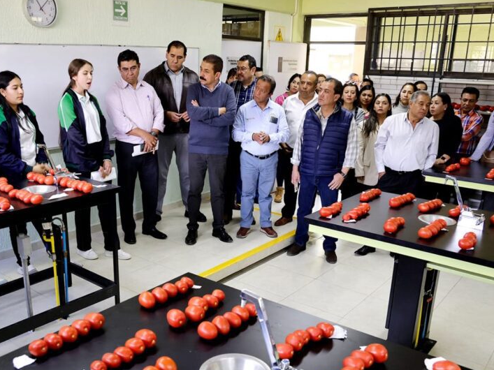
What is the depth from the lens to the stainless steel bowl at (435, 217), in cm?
281.8
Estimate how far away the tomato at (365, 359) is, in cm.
150.7
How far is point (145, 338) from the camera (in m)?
1.620
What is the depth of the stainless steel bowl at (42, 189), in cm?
309.2
